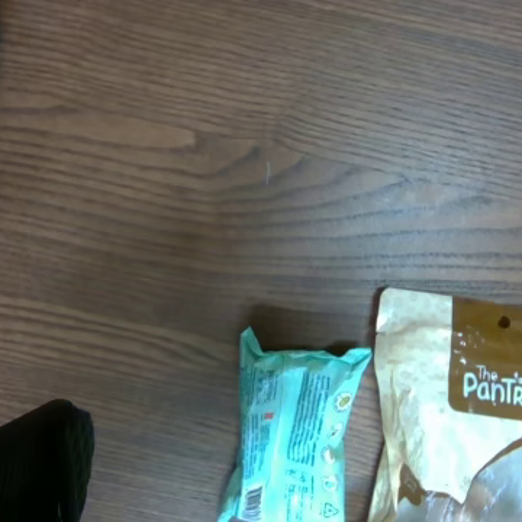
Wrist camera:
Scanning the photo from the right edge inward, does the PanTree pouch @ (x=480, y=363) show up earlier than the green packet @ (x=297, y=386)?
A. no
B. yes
B
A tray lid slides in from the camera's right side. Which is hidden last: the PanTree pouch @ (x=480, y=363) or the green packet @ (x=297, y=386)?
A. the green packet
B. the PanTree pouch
A
